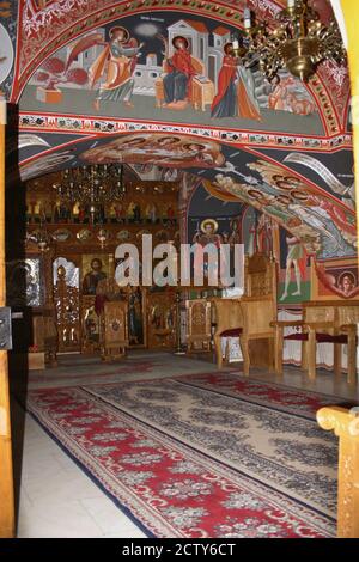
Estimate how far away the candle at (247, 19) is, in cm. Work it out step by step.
Opposite edges: (247, 8), (247, 29)
True size ~ 16.9 cm
Size in the image = 29 - 8 = 21 px
Focal length ~ 590 px
Depth = focal length * true size / size in the image = 590 * 16.9 / 21 = 474.8 cm
